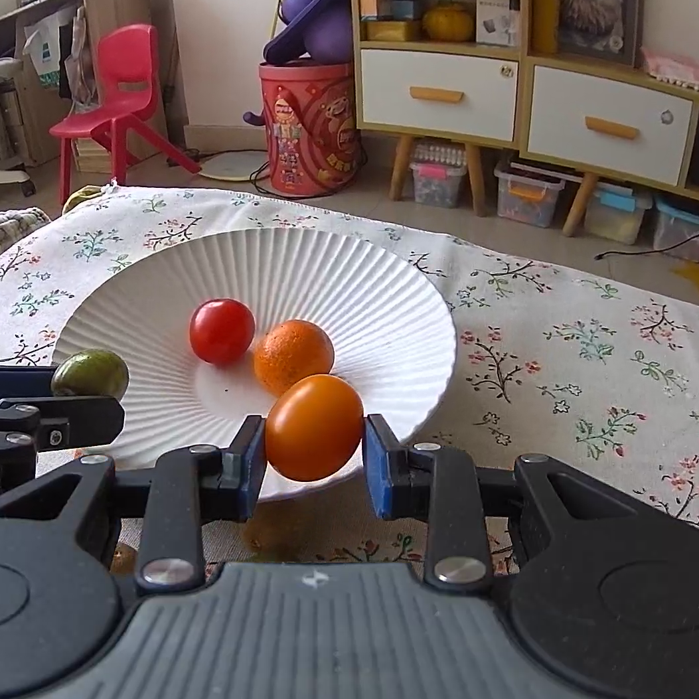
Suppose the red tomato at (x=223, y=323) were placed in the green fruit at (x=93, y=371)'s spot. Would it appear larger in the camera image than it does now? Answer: yes
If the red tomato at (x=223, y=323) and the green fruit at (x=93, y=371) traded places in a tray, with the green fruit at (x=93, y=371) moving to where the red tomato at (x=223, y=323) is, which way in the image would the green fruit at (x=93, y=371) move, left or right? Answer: right
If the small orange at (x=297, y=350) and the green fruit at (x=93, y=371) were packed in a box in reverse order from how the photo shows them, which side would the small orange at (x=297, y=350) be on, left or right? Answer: left
